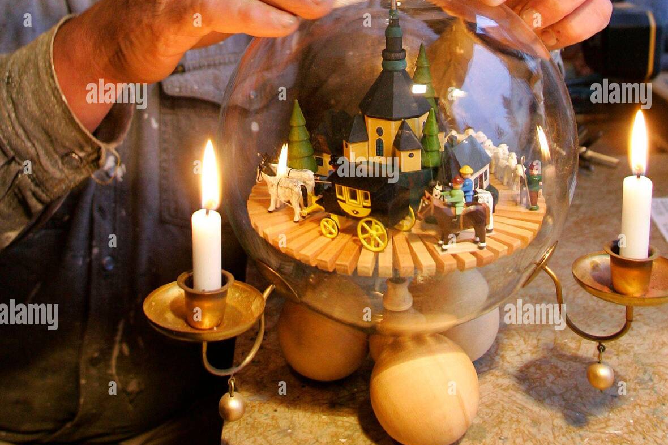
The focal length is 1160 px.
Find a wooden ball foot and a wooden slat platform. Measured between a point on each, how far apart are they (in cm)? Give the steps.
Wooden ball foot: at (424, 391), depth ≈ 63.3 cm
Wooden slat platform: at (400, 243), depth ≈ 57.9 cm
Gap in the image plane ≈ 8.5 cm
Depth gap = 63.3 - 57.9 = 5.4 cm
Straight-line distance = sqrt(gap in the image plane^2 + depth gap^2) = sqrt(8.5^2 + 5.4^2) = 10.1 cm
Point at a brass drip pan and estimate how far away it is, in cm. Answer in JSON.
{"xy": [175, 312], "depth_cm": 63.6}
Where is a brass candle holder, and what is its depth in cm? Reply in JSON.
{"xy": [617, 291], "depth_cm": 65.2}
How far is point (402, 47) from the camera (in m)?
0.590
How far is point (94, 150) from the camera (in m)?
0.762
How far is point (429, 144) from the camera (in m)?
0.580
